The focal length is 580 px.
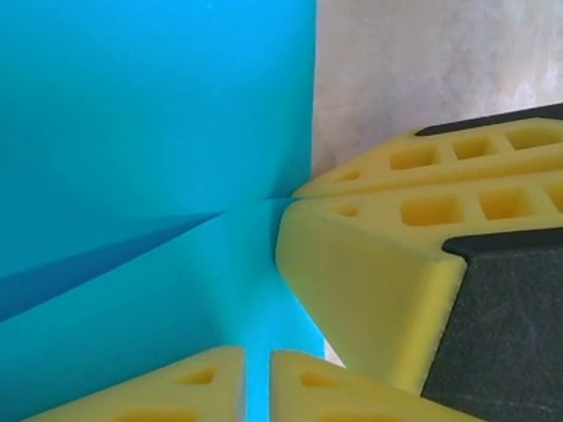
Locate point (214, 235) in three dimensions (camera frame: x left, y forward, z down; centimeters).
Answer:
(1.2, 10.4, 0.4)

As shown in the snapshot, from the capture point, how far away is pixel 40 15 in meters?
0.072

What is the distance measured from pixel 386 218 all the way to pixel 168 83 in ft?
0.132

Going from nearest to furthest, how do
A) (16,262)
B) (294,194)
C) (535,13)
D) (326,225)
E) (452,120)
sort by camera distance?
(16,262) < (326,225) < (294,194) < (452,120) < (535,13)

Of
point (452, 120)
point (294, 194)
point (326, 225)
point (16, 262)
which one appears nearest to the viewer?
point (16, 262)

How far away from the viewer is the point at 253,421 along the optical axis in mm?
119

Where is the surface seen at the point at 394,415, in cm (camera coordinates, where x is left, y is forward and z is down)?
(-1.4, 7.2, 2.5)

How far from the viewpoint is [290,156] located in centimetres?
12.0

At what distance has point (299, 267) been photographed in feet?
0.355

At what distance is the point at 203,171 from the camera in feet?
0.329

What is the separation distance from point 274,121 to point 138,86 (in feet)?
0.110

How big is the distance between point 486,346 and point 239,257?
0.049m

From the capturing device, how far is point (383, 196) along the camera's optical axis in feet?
0.324

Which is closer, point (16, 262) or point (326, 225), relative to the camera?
point (16, 262)

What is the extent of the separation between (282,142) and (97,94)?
0.044 m

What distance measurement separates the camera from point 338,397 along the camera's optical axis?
75 millimetres

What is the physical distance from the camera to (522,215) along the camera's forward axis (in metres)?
0.086

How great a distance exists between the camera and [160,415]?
7.2 cm

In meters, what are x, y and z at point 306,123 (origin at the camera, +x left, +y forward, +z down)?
(-0.005, 0.122, -0.019)

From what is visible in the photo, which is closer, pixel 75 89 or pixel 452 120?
pixel 75 89

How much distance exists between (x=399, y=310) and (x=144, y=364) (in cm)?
4.1

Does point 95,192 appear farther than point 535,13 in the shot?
No

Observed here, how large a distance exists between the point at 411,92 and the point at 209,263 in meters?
0.083
